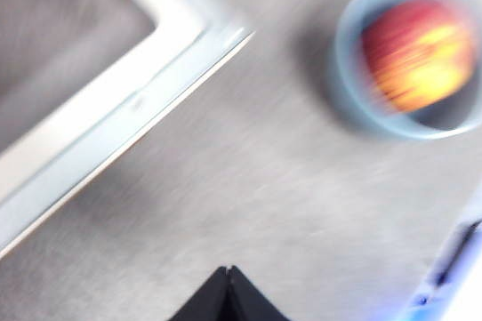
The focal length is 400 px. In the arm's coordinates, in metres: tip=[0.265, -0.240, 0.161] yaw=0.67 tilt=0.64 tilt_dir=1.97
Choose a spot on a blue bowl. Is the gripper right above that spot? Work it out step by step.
Blue bowl: pixel (354, 91)
Going straight down, the gripper lands at: (184, 300)
Gap right in the picture ~ 0.112 m
Gap up in the picture ~ 0.141 m
Picture right, in the arm's axes = (cos(yaw), sin(yaw)) = (cos(0.67), sin(0.67)) = (0.784, 0.621)
Picture up, in the arm's axes = (-sin(yaw), cos(yaw)) = (-0.621, 0.784)
Move = gap right * picture right + gap up * picture up = 0.112 * (0.784, 0.621) + 0.141 * (-0.621, 0.784) = (0.000, 0.180) m
Goal = tip + move = (0.265, -0.240) + (0.000, 0.180) = (0.265, -0.060) m
Distance to move = sqrt(0.000**2 + 0.180**2) = 0.180 m
Lined up (within 0.02 m)? 0.180 >= 0.02, so no
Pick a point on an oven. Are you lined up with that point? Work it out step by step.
Oven: pixel (97, 154)
Going straight down, the gripper lands at: (184, 300)
Gap right in the picture ~ -0.056 m
Gap up in the picture ~ 0.082 m
Picture right, in the arm's axes = (cos(yaw), sin(yaw)) = (cos(0.67), sin(0.67)) = (0.784, 0.621)
Picture up, in the arm's axes = (-sin(yaw), cos(yaw)) = (-0.621, 0.784)
Move = gap right * picture right + gap up * picture up = -0.056 * (0.784, 0.621) + 0.082 * (-0.621, 0.784) = (-0.095, 0.030) m
Goal = tip + move = (0.265, -0.240) + (-0.095, 0.030) = (0.170, -0.210) m
Distance to move = sqrt((-0.095)**2 + 0.030**2) = 0.100 m
Lined up (within 0.02 m)? 0.100 >= 0.02, so no
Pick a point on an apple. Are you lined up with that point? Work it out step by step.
Apple: pixel (418, 52)
Going straight down, the gripper lands at: (184, 300)
Gap right in the picture ~ 0.142 m
Gap up in the picture ~ 0.155 m
Picture right, in the arm's axes = (cos(yaw), sin(yaw)) = (cos(0.67), sin(0.67)) = (0.784, 0.621)
Picture up, in the arm's axes = (-sin(yaw), cos(yaw)) = (-0.621, 0.784)
Move = gap right * picture right + gap up * picture up = 0.142 * (0.784, 0.621) + 0.155 * (-0.621, 0.784) = (0.015, 0.210) m
Goal = tip + move = (0.265, -0.240) + (0.015, 0.210) = (0.280, -0.030) m
Distance to move = sqrt(0.015**2 + 0.210**2) = 0.211 m
Lined up (within 0.02 m)? 0.211 >= 0.02, so no
